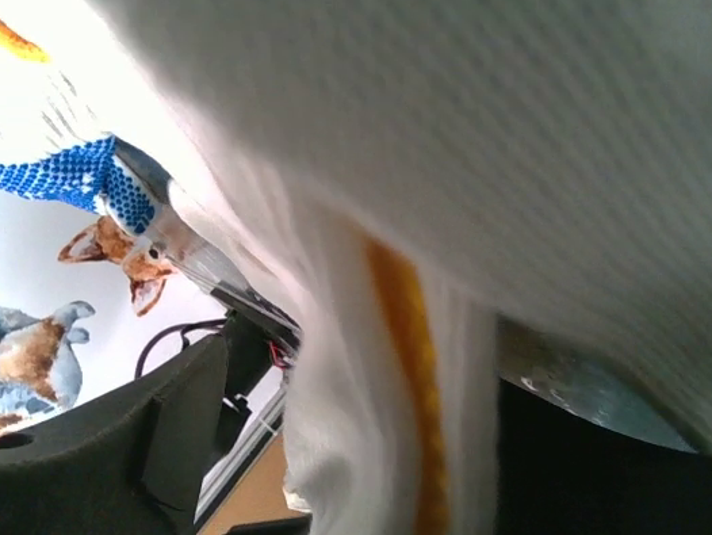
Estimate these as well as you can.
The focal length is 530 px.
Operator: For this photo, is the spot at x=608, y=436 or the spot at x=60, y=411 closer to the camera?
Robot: the spot at x=608, y=436
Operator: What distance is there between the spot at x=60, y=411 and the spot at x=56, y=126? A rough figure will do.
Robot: approximately 68 cm
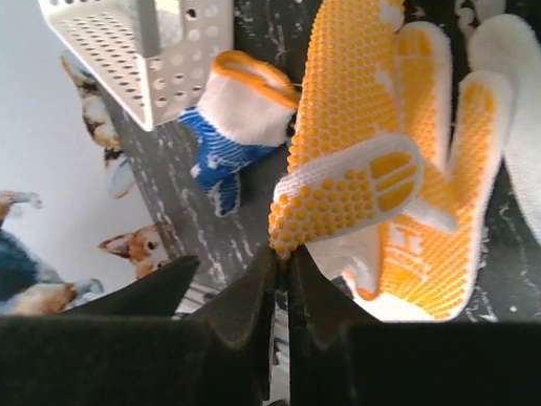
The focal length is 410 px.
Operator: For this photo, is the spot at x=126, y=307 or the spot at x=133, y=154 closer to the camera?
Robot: the spot at x=126, y=307
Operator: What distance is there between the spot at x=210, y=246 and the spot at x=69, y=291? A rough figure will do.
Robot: approximately 37 cm
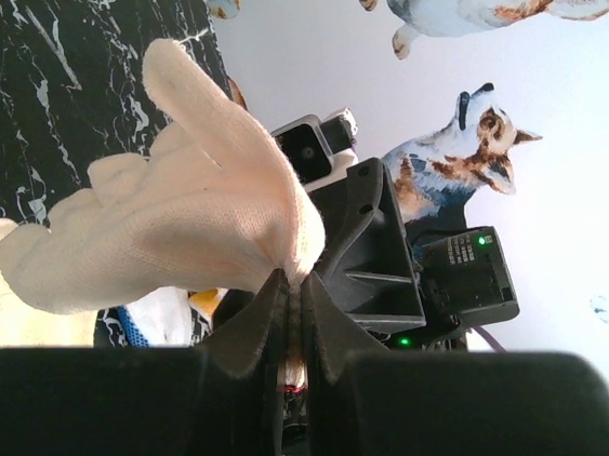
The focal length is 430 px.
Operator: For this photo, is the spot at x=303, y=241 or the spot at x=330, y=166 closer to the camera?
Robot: the spot at x=303, y=241
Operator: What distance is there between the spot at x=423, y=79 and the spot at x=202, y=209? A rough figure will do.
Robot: approximately 64 cm
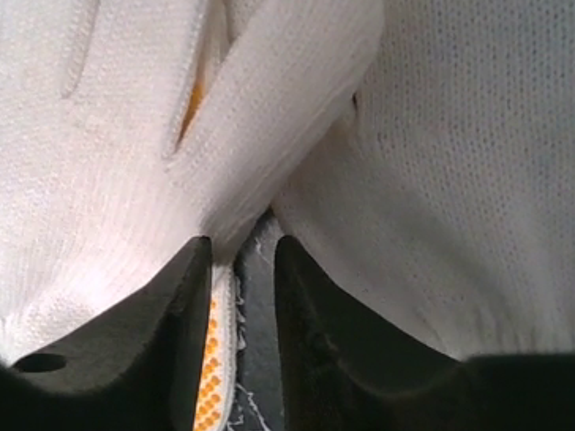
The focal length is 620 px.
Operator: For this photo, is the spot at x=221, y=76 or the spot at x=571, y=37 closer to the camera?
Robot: the spot at x=571, y=37
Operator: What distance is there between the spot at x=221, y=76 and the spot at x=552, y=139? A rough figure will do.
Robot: approximately 6 cm
